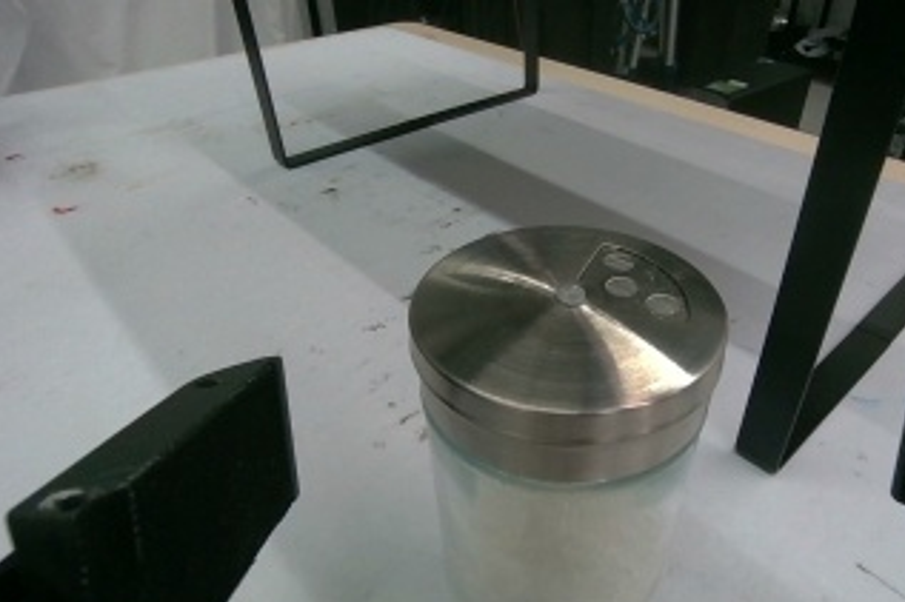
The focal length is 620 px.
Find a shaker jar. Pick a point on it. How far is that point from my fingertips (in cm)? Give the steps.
Where the fingertips would meet: at (584, 377), depth: about 11.2 cm
Shaker jar: at (569, 320), depth: about 9.2 cm
Ahead = object depth - fingertip depth = 9.2 - 11.2 = -2.0 cm
Right of the fingertips: about -0.4 cm
Down from the fingertips: about -0.9 cm
Distance = sqrt(ahead^2 + right^2 + down^2) = sqrt((-2.0)^2 + (-0.4)^2 + (-0.9)^2) = 2.2 cm
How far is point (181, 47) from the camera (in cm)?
152.5
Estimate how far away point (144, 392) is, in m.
0.22
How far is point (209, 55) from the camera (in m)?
1.56
